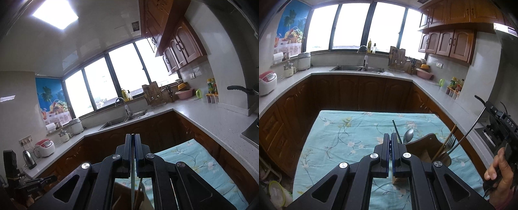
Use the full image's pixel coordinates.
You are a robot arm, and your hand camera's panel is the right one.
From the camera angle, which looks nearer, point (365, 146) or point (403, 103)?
point (365, 146)

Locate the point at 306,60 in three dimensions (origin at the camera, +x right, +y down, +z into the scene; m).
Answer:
(-1.208, -0.727, 1.039)

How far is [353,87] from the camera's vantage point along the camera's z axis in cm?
129.0

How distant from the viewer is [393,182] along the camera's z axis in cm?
28.2

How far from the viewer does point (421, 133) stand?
49.5 cm

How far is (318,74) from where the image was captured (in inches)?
42.83

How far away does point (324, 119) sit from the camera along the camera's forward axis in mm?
469

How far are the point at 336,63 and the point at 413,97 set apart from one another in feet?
4.582

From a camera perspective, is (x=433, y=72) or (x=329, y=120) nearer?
(x=329, y=120)

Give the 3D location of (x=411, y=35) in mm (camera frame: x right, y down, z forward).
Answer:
(455, -1410, 1560)

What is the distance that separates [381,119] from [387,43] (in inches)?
63.48

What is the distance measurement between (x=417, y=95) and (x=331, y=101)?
1179 millimetres

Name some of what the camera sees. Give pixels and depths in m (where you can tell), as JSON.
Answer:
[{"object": "long thin metal utensil", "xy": [467, 132]}, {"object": "table", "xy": [343, 129], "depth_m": 0.445}, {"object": "wooden holder", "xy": [422, 145]}, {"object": "fork", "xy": [451, 142]}]

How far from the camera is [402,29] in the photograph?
4.814 ft

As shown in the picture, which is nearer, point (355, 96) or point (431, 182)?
point (431, 182)

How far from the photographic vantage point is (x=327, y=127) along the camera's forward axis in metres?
0.429

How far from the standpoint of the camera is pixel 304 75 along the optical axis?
95.9 cm

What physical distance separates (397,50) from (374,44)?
43.1 cm
